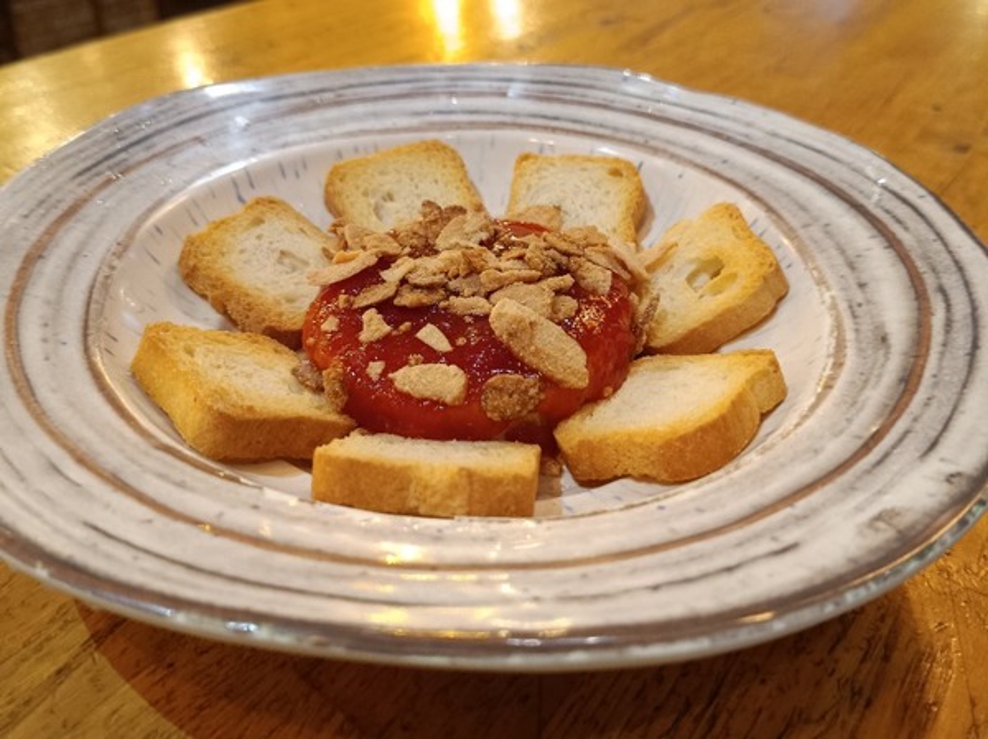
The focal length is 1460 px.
The distance from the camera to the crumbled topping near column 491, row 290 is 36 centimeters.
In actual size, the bigger of the appetizer dish and the crumbled topping near column 491, row 290 is the appetizer dish.
End to end, the jam topping near column 471, row 325 spans about 8 centimeters.
The estimated length of the red jam is 8 centimeters.
